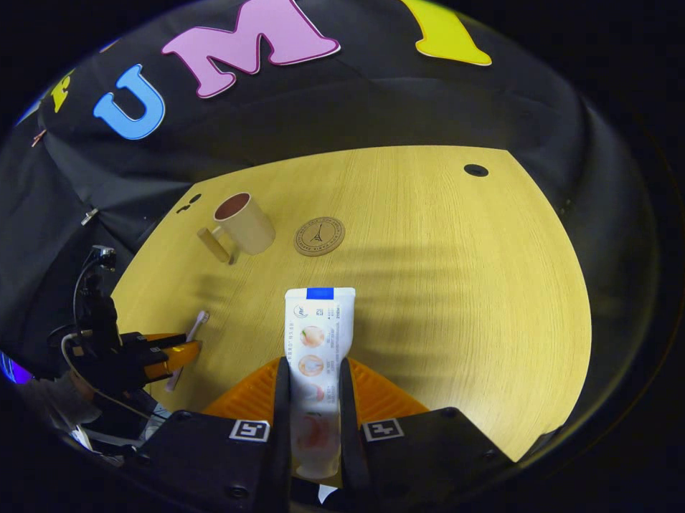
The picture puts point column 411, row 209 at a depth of 38.6 cm.
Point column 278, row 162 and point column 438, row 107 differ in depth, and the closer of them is point column 438, row 107.
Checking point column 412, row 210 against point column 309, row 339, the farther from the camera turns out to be point column 412, row 210.
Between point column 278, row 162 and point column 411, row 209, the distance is 47.4 cm.
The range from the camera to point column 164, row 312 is 38.4 cm.
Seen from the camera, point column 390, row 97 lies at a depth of 39.0 cm.
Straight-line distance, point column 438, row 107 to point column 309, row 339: 57.1 cm.
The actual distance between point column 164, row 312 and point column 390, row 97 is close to 74.6 cm.
